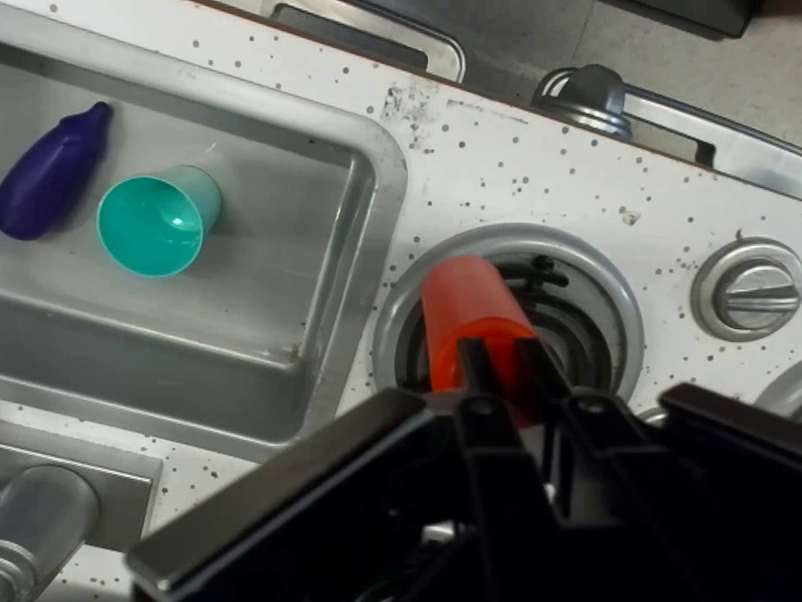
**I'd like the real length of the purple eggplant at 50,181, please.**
Approx. 8.8 cm

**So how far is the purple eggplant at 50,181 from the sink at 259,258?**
Approx. 11.5 cm

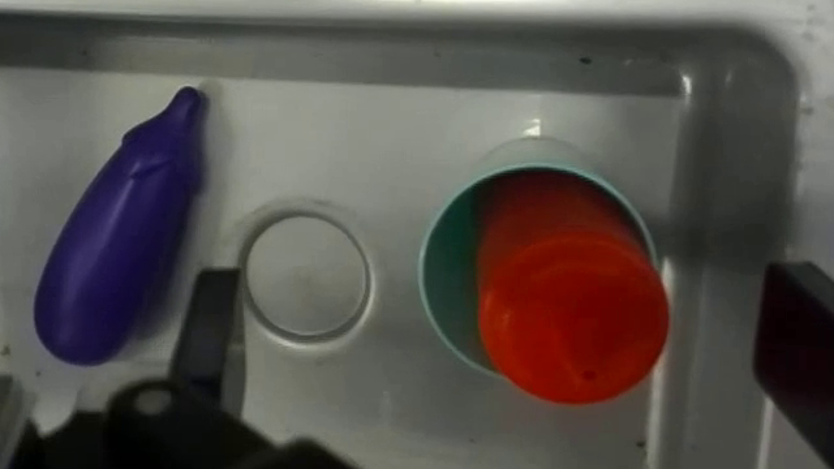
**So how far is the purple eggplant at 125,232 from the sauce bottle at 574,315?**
Approx. 16.0 cm

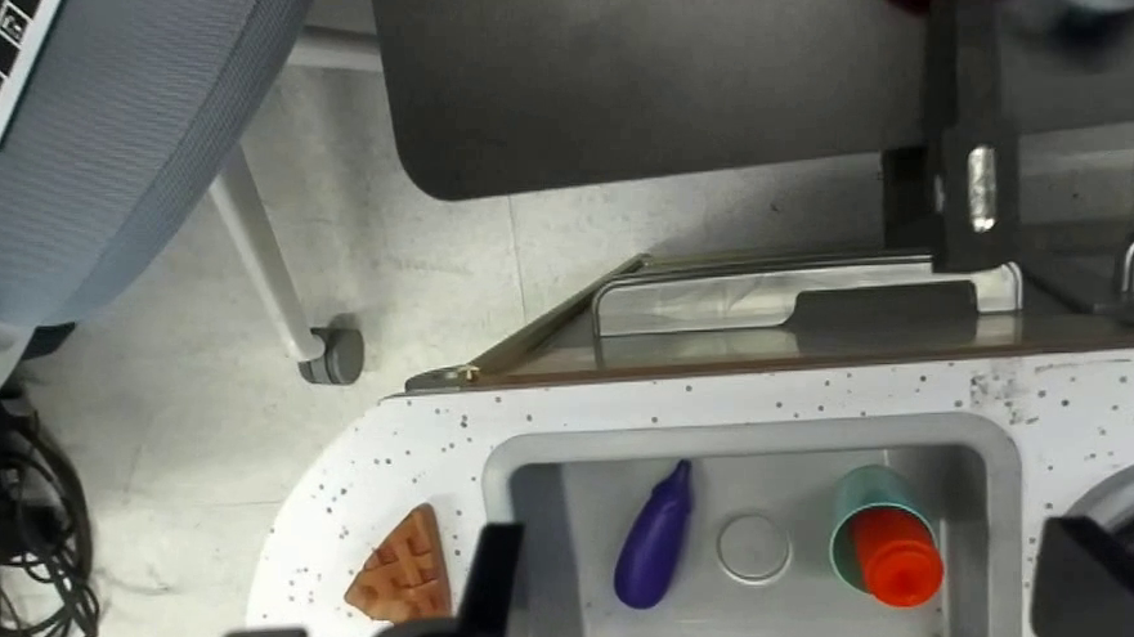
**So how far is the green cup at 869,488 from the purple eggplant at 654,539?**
Approx. 12.3 cm

